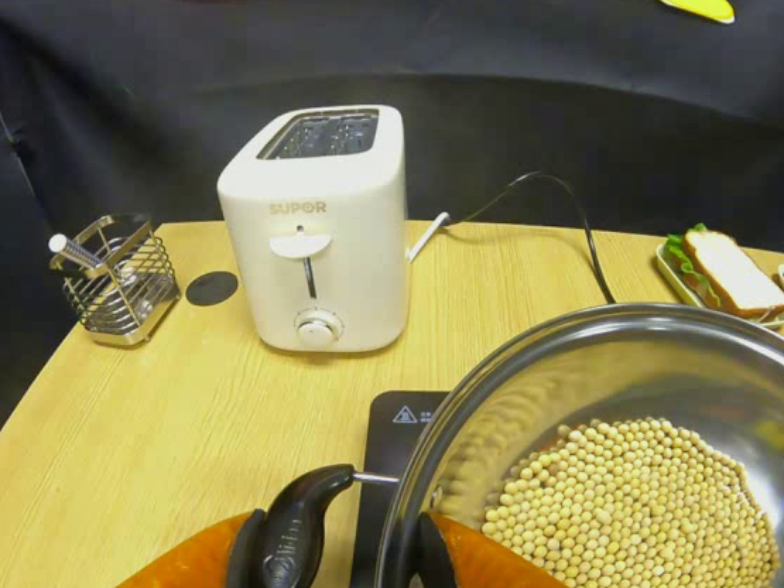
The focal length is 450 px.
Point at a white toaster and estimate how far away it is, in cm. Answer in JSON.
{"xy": [312, 181], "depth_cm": 24.6}
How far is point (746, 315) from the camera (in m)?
0.312
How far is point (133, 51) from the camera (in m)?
0.403
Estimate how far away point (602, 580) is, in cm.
15.1
